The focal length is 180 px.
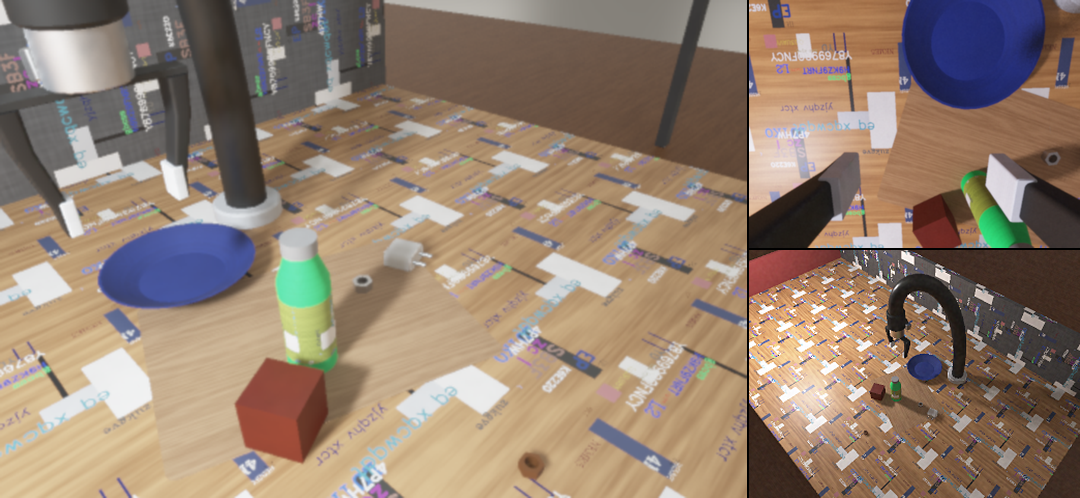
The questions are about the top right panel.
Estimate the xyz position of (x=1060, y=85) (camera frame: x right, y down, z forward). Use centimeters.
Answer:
(19.9, -5.3, 24.0)

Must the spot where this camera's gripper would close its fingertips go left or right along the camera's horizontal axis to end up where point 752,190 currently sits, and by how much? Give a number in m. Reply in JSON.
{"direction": "left", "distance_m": 0.259}

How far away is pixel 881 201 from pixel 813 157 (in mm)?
123

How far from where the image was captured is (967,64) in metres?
0.230

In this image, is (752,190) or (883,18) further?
(752,190)

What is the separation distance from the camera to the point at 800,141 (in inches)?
10.16

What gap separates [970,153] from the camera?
0.857 ft

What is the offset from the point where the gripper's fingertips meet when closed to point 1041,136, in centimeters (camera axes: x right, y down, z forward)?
(17.9, -0.8, 15.2)

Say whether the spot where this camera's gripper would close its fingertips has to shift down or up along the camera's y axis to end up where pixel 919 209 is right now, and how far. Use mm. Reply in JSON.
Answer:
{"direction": "down", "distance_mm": 102}

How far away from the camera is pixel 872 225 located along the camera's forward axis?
29.0 cm

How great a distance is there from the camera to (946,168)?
0.267 meters

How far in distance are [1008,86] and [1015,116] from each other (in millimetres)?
52

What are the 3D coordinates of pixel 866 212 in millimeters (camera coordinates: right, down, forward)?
(-78, 142, 284)

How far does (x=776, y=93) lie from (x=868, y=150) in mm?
148

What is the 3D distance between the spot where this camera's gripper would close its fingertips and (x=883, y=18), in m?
0.205

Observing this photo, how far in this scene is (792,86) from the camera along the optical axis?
0.241 m

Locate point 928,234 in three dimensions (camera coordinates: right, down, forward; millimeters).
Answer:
(19, 146, 234)

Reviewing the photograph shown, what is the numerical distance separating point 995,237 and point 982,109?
0.500ft

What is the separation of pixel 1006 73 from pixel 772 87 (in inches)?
12.28

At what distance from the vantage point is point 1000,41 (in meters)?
0.224

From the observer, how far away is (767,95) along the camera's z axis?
24.4 cm

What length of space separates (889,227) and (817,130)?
19.3 centimetres

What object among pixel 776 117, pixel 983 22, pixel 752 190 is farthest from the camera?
pixel 752 190

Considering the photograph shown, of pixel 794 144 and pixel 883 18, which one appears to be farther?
pixel 794 144

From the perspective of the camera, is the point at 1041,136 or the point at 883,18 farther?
the point at 1041,136

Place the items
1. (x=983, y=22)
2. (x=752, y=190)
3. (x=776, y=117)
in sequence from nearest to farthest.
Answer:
(x=983, y=22) → (x=776, y=117) → (x=752, y=190)

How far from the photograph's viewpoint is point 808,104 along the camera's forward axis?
24.6 centimetres
